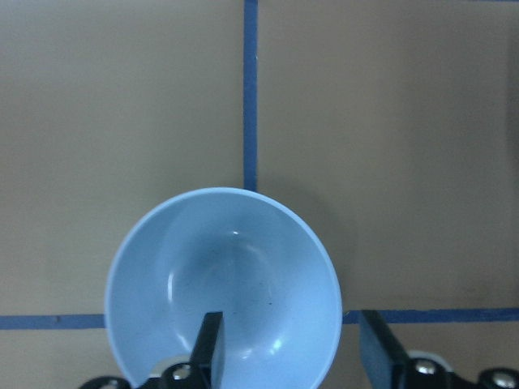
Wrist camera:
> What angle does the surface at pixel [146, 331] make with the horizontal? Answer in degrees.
about 62 deg
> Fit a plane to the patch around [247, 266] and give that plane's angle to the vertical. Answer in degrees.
about 86 deg
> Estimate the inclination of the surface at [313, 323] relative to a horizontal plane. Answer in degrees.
about 58 deg
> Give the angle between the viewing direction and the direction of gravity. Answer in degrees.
about 1 deg
